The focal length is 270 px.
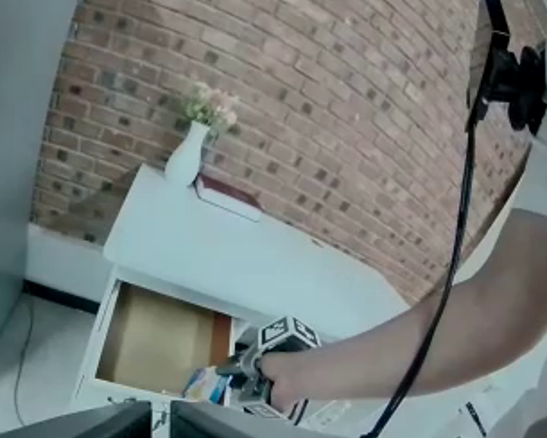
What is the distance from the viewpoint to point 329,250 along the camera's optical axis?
1.521m

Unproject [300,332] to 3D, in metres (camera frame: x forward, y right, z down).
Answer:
(0.431, 0.051, 0.182)

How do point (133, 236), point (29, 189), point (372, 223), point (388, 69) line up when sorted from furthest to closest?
point (372, 223) → point (388, 69) → point (29, 189) → point (133, 236)

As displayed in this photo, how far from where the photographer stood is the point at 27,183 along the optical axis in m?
0.799

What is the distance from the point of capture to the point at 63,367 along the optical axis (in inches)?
33.60

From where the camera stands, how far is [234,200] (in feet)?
3.683

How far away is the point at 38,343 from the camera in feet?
2.793

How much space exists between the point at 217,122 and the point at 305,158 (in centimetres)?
47.6

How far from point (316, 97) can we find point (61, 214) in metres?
1.301

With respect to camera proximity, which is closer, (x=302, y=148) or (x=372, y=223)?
(x=302, y=148)

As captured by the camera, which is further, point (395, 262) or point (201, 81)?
point (395, 262)

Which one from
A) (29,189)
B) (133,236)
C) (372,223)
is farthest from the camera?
(372,223)

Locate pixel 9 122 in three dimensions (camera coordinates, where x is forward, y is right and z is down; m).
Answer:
(0.532, -0.717, -0.330)

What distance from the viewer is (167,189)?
3.236 ft

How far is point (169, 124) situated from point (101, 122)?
0.290 m

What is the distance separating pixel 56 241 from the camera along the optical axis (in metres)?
1.019

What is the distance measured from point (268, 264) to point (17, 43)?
0.998 meters

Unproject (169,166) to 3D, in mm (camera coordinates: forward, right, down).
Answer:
(1022, -396, -222)

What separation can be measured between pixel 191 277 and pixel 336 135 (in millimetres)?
1035

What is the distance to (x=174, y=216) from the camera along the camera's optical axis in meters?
0.831

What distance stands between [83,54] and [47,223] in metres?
0.800

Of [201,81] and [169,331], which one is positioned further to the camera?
[201,81]

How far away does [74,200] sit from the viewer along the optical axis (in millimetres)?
1024
